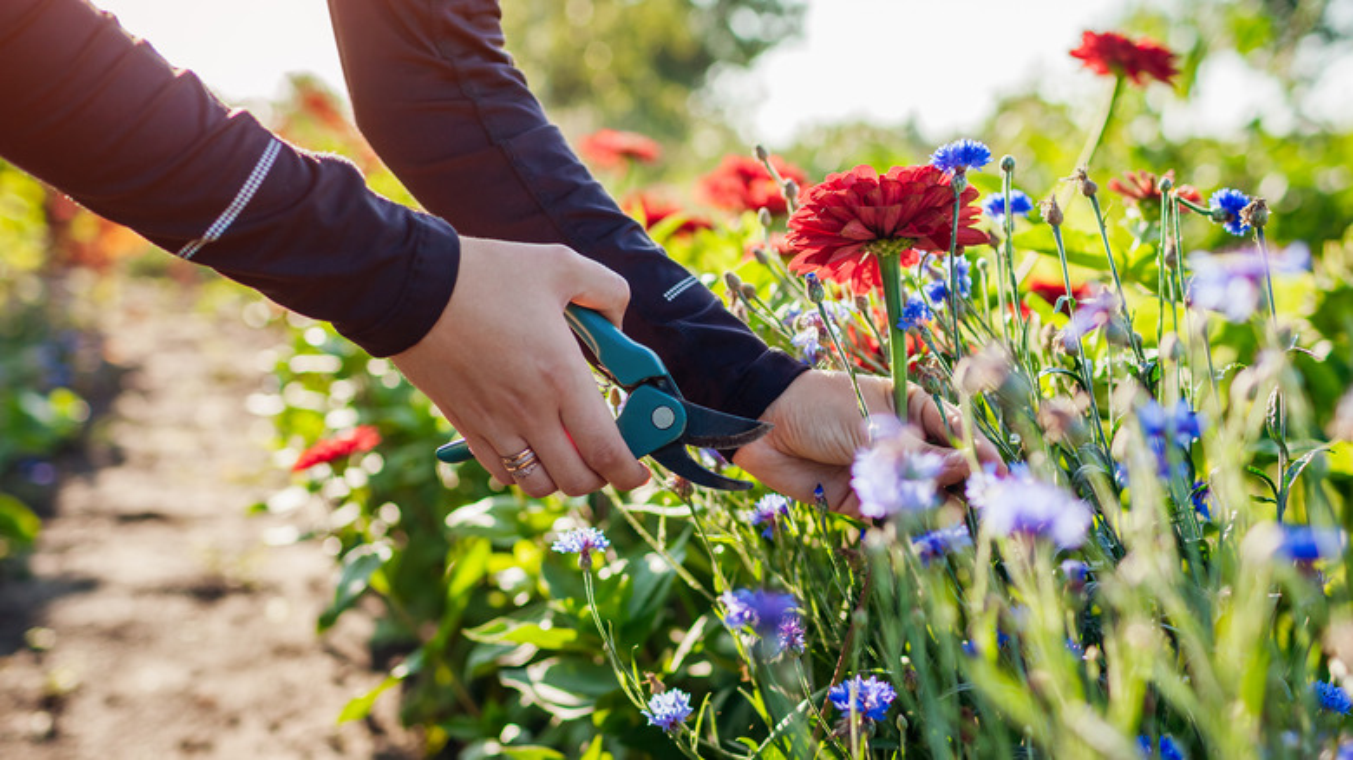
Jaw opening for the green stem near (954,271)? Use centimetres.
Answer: 0.3
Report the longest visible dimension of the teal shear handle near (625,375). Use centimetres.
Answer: 12.7
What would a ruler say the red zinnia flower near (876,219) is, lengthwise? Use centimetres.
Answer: 9.2
